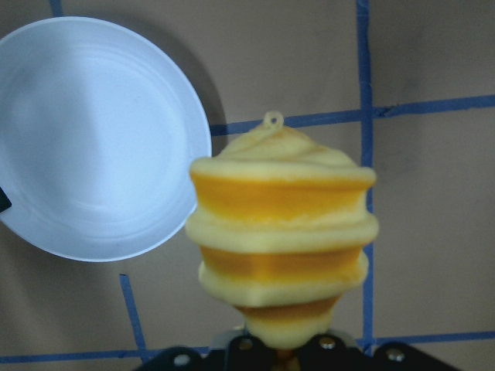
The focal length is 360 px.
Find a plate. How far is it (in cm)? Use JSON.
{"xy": [104, 124], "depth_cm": 31.9}
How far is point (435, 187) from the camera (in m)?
0.325
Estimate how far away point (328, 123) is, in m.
0.311
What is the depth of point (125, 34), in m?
0.277
